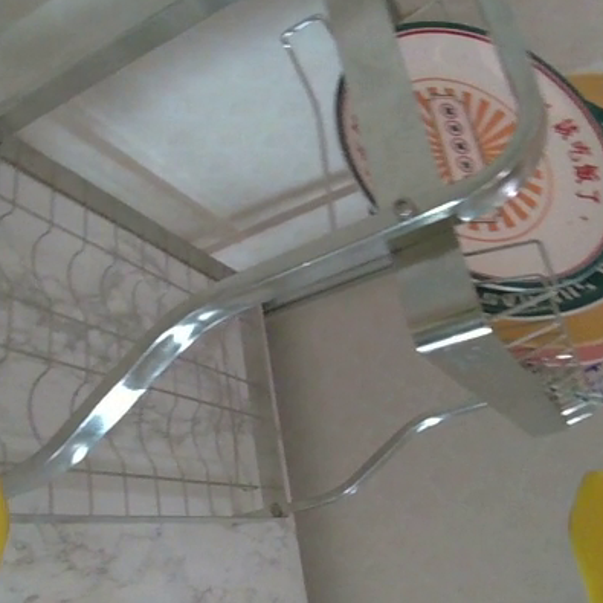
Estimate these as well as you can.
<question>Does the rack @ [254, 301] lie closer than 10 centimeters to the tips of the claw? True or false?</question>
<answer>false</answer>
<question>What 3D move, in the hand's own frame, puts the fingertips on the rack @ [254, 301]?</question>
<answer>left: 1.7 centimeters / down: 5.8 centimeters / forward: 17.4 centimeters</answer>
